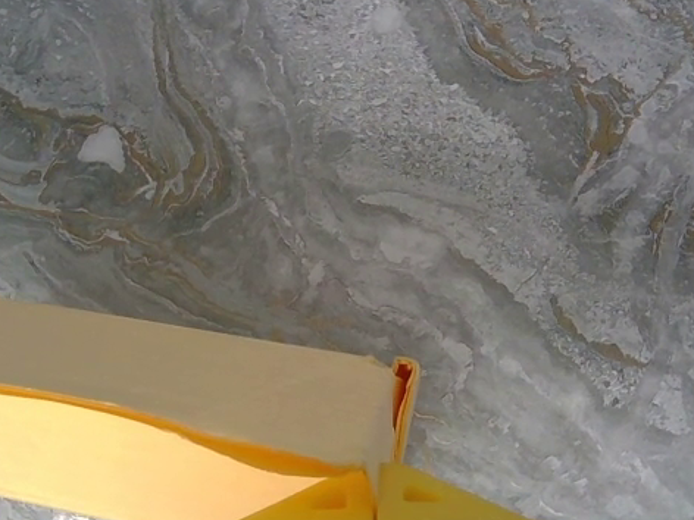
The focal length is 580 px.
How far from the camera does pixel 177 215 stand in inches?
9.18

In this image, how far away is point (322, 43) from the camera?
235mm

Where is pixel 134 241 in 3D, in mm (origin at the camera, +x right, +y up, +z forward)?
(-85, 7, 234)

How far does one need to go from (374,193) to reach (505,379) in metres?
0.085

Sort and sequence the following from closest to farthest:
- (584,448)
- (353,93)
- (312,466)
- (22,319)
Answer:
(312,466)
(22,319)
(584,448)
(353,93)

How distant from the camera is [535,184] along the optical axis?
0.214m

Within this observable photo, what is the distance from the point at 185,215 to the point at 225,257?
25 millimetres

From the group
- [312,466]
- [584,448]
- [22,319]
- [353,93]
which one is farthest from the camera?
[353,93]

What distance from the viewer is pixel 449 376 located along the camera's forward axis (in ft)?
0.681

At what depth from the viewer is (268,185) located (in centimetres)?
22.9

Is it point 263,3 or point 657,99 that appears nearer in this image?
point 657,99

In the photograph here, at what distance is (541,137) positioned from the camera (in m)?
0.216

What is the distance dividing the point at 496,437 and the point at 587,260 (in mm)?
72

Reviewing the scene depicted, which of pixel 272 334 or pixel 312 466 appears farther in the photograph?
pixel 272 334

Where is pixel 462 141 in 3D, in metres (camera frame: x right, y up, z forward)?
(0.044, 0.045, 0.220)

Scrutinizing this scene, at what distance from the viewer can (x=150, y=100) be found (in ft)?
0.797

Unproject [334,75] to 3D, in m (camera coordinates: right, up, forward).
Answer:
(-0.005, 0.074, 0.232)

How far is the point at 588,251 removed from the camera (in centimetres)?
20.7

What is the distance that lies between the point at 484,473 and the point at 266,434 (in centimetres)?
13.4

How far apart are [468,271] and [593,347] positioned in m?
0.052

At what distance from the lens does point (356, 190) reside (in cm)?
22.4

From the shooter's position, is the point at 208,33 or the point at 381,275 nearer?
the point at 381,275

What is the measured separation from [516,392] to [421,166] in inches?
3.61
